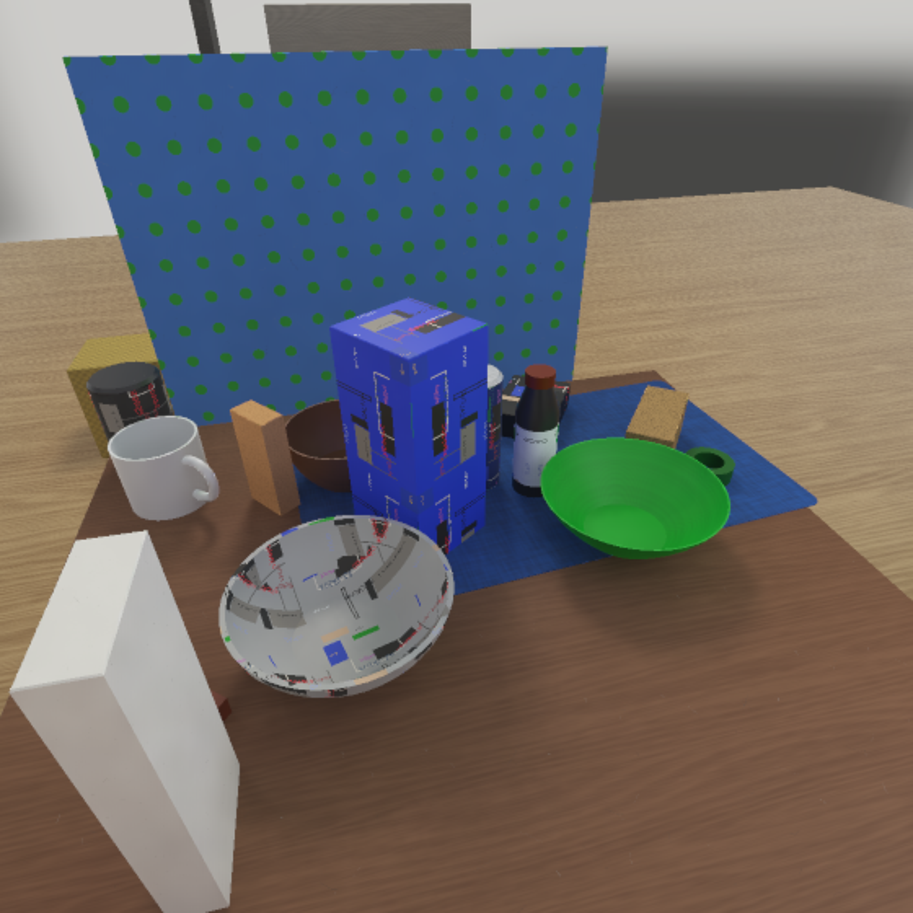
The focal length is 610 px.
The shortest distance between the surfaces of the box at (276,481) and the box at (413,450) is 76 millimetres.
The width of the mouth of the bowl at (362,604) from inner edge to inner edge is 169 millimetres.
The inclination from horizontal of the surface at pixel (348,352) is 90 deg.
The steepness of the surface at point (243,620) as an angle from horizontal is 57 deg.
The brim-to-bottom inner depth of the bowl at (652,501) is 53 millimetres.
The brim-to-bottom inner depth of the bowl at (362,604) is 53 millimetres.
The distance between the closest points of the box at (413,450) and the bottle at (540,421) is 65 millimetres.
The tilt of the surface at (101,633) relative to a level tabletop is 0 deg.
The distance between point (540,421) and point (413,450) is 166 millimetres.
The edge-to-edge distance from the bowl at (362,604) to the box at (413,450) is 5 millimetres.
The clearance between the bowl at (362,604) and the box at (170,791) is 33 millimetres.
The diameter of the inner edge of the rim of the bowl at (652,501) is 171 millimetres.
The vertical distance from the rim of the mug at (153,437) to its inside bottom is 69 millimetres.
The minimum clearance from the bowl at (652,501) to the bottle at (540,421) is 5 millimetres.
